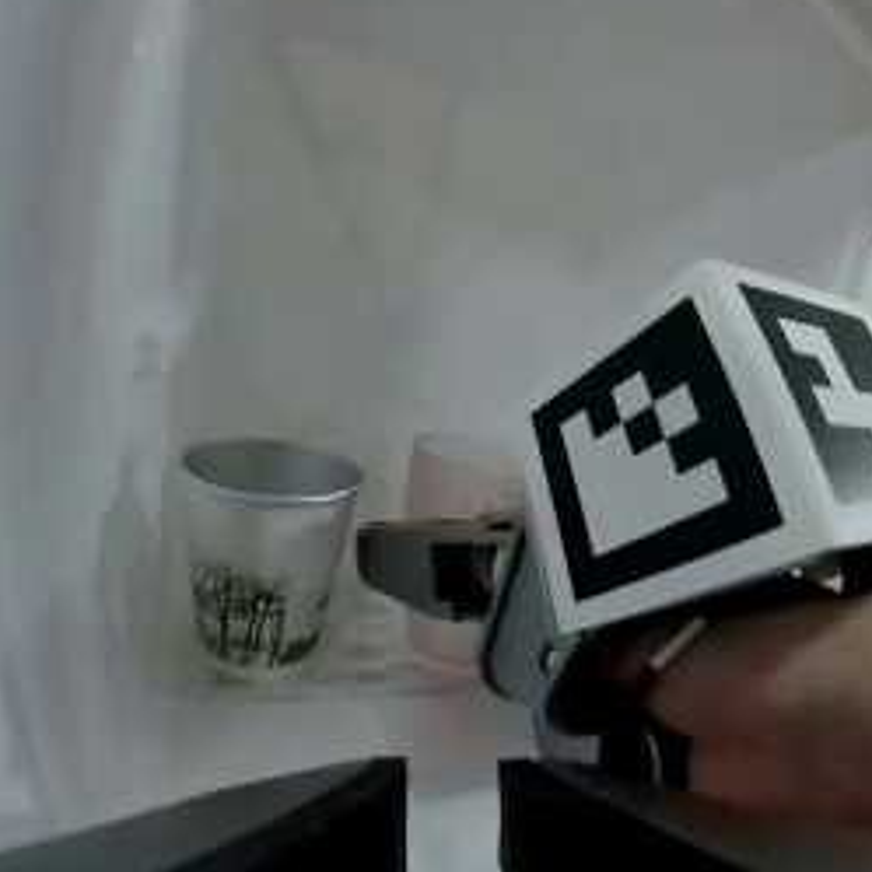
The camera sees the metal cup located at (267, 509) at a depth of 176 mm.
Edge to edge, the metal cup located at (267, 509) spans 56 mm.
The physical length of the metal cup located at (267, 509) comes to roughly 103 mm.
